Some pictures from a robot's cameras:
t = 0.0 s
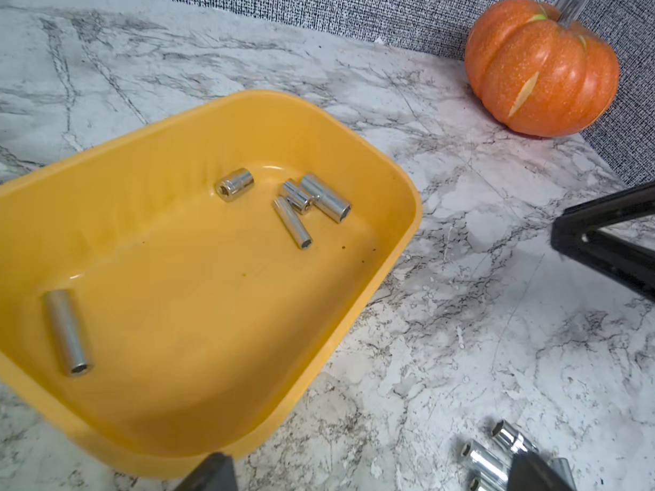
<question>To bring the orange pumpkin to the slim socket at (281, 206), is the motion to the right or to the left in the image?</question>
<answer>left</answer>
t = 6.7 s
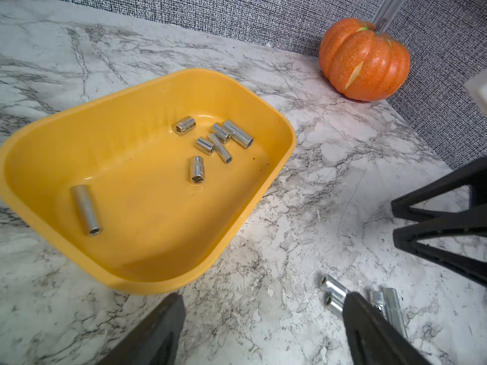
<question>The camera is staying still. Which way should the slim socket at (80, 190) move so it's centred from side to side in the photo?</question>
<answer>right</answer>
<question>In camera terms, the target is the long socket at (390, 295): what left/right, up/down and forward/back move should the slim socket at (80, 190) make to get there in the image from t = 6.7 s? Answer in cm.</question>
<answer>30.0 cm right, 11.2 cm down, 5.4 cm forward</answer>
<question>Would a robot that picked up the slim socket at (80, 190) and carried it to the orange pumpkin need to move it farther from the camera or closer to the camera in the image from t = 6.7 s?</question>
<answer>farther</answer>
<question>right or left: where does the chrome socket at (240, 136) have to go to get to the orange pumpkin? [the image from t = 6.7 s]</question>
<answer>right</answer>
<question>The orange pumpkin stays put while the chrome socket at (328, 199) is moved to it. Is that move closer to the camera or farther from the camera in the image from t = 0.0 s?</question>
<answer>farther</answer>
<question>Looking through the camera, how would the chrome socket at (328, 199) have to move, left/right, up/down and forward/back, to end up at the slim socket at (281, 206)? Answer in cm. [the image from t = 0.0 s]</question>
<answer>3.4 cm left, 0.7 cm down, 1.5 cm back</answer>
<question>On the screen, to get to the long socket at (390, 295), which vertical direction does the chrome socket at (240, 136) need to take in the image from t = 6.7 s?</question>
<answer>down</answer>
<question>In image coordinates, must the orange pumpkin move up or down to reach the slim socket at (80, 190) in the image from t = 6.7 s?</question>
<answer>down</answer>
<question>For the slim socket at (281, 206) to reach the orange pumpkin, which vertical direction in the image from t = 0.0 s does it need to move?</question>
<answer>up</answer>
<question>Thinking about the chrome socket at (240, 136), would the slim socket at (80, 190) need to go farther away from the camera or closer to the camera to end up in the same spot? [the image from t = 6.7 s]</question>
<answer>farther</answer>
